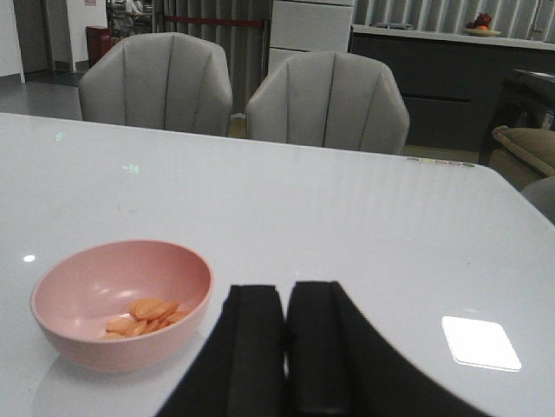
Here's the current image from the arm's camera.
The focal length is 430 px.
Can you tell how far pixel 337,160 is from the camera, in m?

about 0.849 m

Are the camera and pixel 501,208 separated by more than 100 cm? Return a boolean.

false

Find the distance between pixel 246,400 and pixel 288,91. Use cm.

about 128.2 cm

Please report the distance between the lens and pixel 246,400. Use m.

about 0.079 m

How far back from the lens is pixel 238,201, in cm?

about 63.8 cm

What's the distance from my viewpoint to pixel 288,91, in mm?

about 1307 mm

